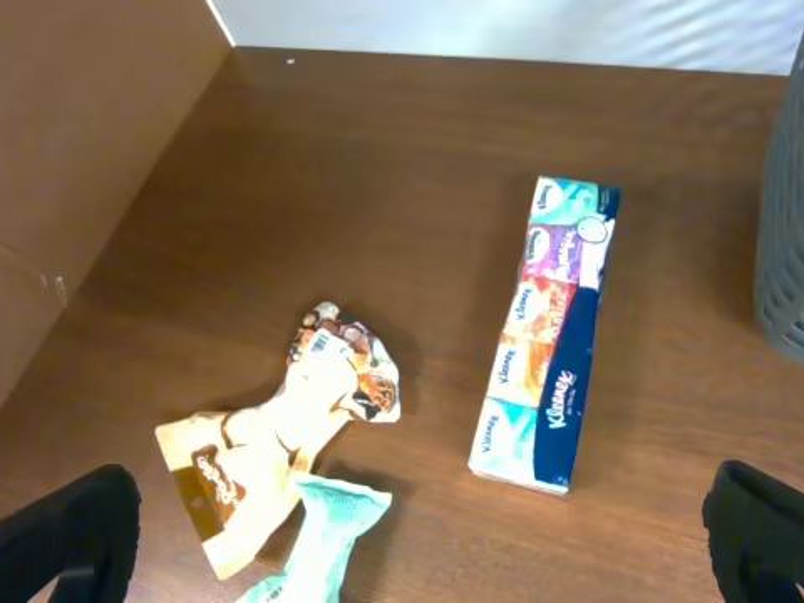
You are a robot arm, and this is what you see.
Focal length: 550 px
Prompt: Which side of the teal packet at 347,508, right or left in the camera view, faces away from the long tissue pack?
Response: left

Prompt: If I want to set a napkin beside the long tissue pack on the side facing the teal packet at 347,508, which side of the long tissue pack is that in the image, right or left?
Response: left

